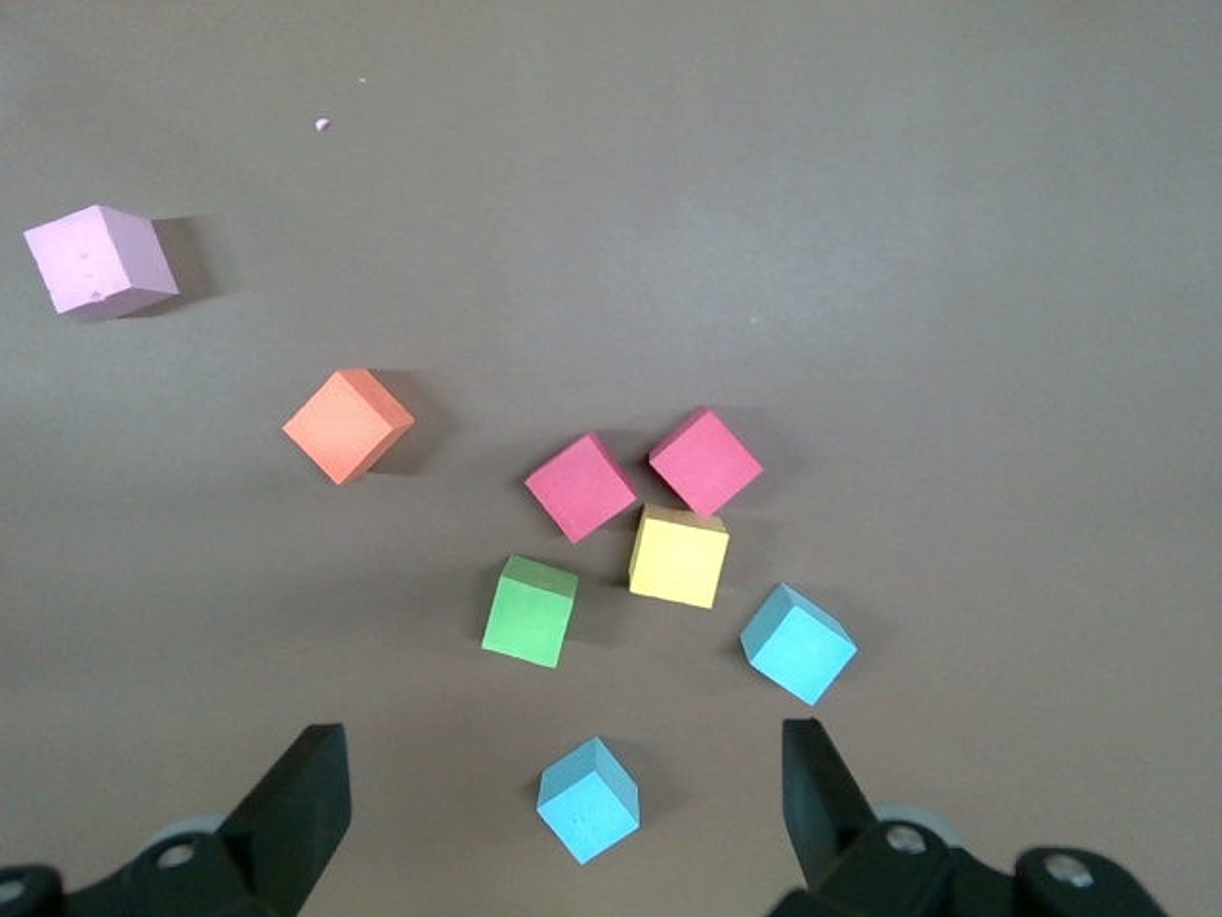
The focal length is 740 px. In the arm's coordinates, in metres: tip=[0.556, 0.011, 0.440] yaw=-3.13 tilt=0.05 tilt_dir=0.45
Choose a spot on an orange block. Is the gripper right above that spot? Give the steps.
Orange block: at (346, 428)
Where the gripper would land: (621, 465)
Error right in the picture ≈ -0.200 m
Error up in the picture ≈ 0.033 m
Picture right, in the arm's axes = (cos(yaw), sin(yaw)) = (cos(-3.13), sin(-3.13)) = (-1.000, -0.012)
Picture up, in the arm's axes = (-sin(yaw), cos(yaw)) = (0.012, -1.000)
Move = error right × picture right + error up × picture up = -0.200 × (-1.000, -0.012) + 0.033 × (0.012, -1.000) = (0.200, -0.031) m
New position = tip + move = (0.556, 0.011) + (0.200, -0.031) = (0.756, -0.020) m
Length of the move = √(0.200² + (-0.031)²) = 0.202 m
Lined up (within 0.02 m)? 0.202 ≥ 0.02, so no
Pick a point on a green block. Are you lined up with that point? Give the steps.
Green block: at (531, 602)
Where the gripper would land: (621, 465)
Error right in the picture ≈ -0.069 m
Error up in the picture ≈ -0.100 m
Picture right, in the arm's axes = (cos(yaw), sin(yaw)) = (cos(-3.13), sin(-3.13)) = (-1.000, -0.012)
Picture up, in the arm's axes = (-sin(yaw), cos(yaw)) = (0.012, -1.000)
Move = error right × picture right + error up × picture up = -0.069 × (-1.000, -0.012) + (-0.100) × (0.012, -1.000) = (0.068, 0.101) m
New position = tip + move = (0.556, 0.011) + (0.068, 0.101) = (0.624, 0.112) m
Length of the move = √(0.068² + 0.101²) = 0.122 m
Lined up (within 0.02 m)? 0.122 ≥ 0.02, so no
